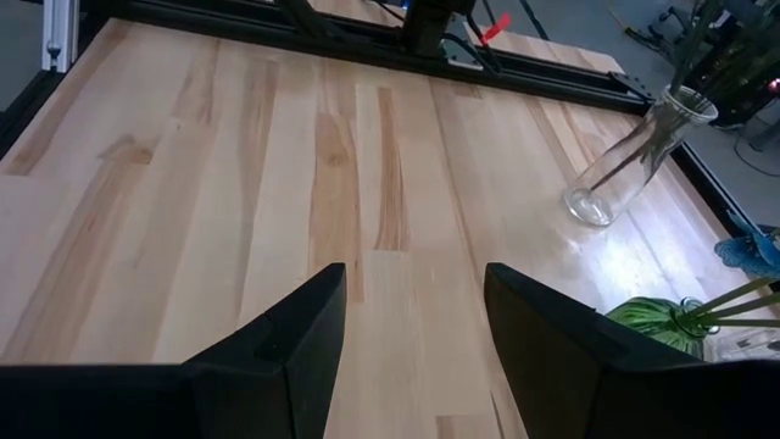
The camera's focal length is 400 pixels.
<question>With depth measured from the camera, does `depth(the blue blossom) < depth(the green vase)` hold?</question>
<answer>yes</answer>
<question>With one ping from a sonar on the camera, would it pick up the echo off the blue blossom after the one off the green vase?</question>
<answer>no</answer>
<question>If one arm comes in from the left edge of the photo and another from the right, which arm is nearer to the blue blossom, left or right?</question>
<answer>right</answer>
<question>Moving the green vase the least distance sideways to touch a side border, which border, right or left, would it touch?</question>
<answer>right</answer>
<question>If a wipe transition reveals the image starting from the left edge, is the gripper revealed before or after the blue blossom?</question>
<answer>before</answer>
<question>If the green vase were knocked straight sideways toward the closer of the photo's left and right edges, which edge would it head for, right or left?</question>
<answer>right</answer>
